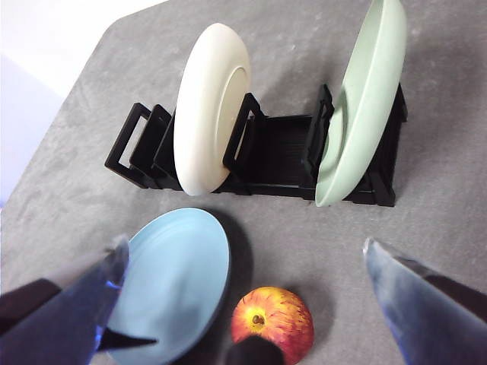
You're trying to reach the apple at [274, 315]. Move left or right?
right

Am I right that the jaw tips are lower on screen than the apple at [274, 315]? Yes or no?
no

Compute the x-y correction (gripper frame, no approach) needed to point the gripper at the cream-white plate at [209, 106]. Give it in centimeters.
3.7 cm left, 2.1 cm up

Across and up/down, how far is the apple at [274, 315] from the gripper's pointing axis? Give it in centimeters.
2.2 cm right, 14.4 cm down

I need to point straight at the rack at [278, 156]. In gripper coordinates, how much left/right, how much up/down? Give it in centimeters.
3.9 cm right, 6.1 cm down

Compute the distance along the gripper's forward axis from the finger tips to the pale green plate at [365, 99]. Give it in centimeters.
11.8 cm

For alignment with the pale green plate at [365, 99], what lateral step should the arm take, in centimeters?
7.8 cm right

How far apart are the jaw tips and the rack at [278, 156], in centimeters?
33.0 cm

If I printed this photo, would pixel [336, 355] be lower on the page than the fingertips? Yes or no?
yes

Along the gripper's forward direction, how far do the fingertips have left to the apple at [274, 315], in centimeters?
12.1 cm

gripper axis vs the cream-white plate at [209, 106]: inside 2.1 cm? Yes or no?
no

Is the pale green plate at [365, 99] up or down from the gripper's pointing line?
up

